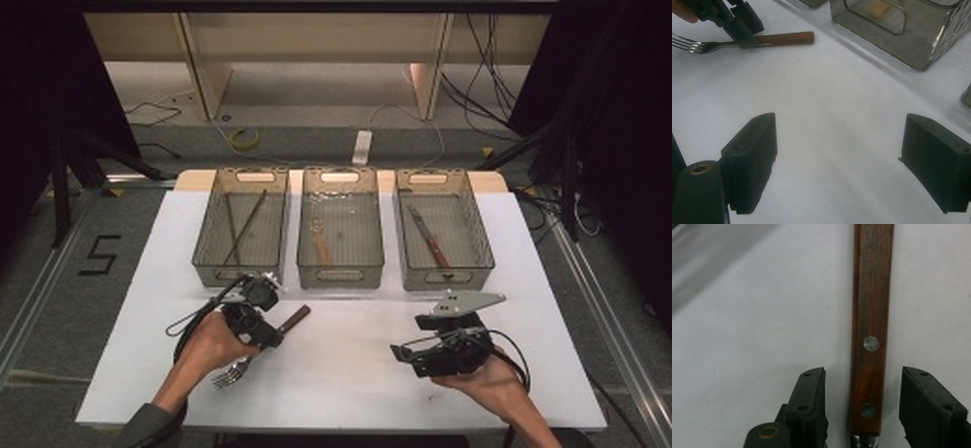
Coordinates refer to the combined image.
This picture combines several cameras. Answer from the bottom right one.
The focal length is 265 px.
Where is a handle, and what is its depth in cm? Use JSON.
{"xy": [870, 315], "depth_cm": 10.5}
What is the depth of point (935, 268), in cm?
11.7
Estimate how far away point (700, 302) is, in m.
0.109
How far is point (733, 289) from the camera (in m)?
0.110
